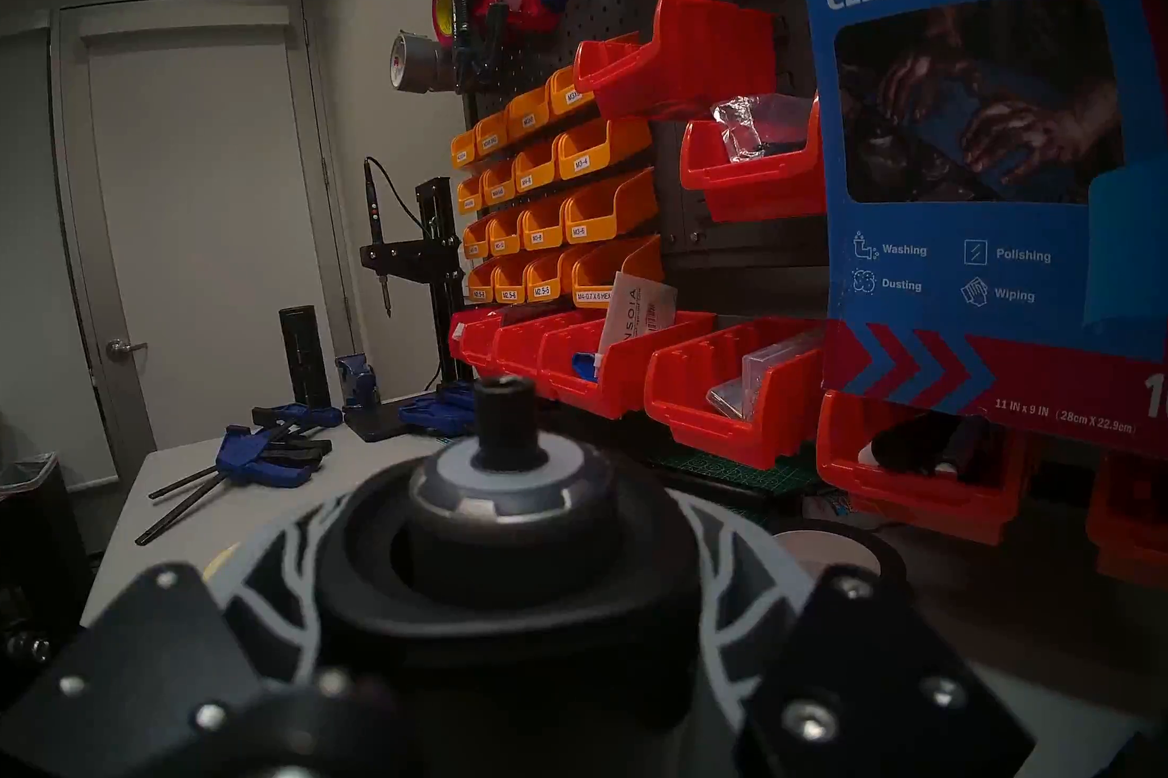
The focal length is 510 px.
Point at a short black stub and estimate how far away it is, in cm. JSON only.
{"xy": [501, 415], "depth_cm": 8.5}
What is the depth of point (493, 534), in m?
0.075
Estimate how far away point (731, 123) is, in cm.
34.5
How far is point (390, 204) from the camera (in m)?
1.664
